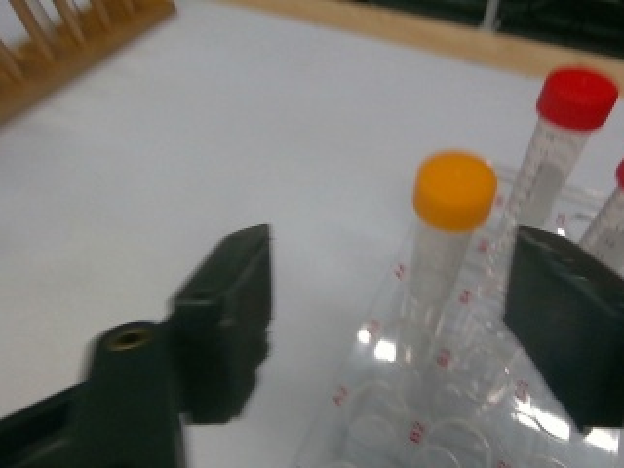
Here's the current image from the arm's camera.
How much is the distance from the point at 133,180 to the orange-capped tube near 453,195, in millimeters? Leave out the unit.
244
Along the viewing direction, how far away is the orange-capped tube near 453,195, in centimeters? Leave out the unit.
10.4
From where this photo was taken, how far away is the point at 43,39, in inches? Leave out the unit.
13.6
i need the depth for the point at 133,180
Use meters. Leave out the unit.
0.291
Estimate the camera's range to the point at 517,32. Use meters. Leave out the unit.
1.530
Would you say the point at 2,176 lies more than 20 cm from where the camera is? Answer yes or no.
Yes
